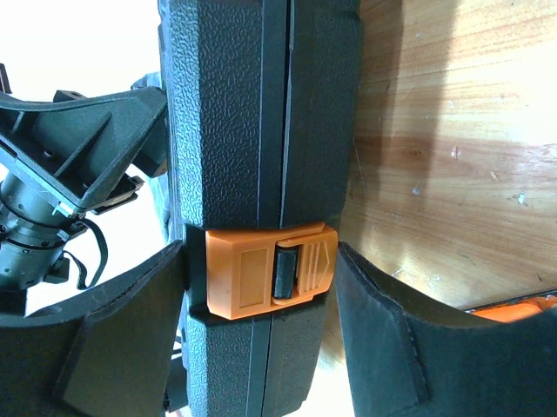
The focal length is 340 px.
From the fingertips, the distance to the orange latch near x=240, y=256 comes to 2.6cm.
